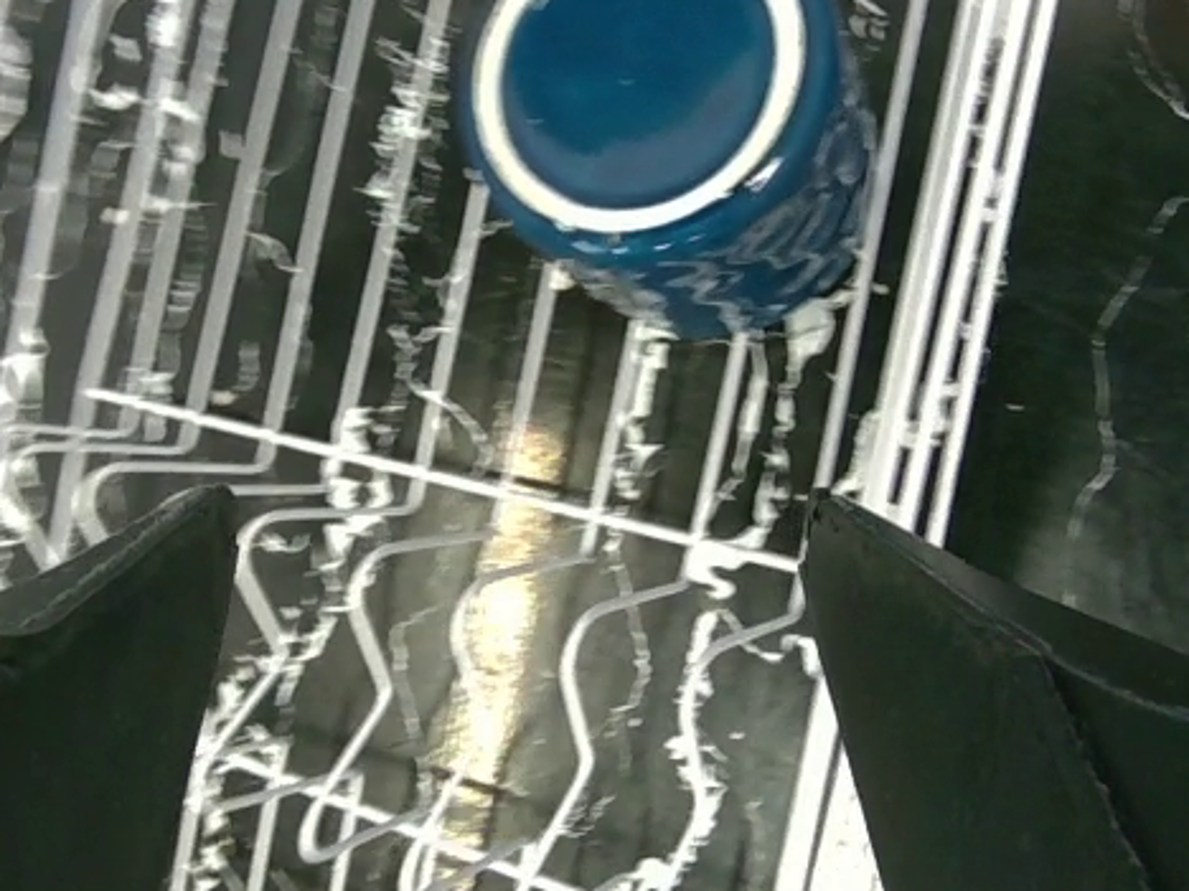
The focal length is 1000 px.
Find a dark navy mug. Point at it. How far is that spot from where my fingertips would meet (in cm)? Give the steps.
Where the fingertips would meet: pixel (511, 521), depth ≈ 14.9 cm
Dark navy mug: pixel (669, 128), depth ≈ 20.5 cm
Forward = object depth - fingertip depth = 20.5 - 14.9 = 5.6 cm
Right of the fingertips ≈ 3.2 cm
Down from the fingertips ≈ -7.4 cm
Total distance = √(forward² + right² + down²) = √(5.6² + 3.2² + (-7.4)²) = 9.8 cm
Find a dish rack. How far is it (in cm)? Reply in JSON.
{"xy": [227, 267], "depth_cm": 37.2}
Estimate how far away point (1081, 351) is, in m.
0.273
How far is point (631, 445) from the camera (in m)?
0.315
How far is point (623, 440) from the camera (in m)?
0.316
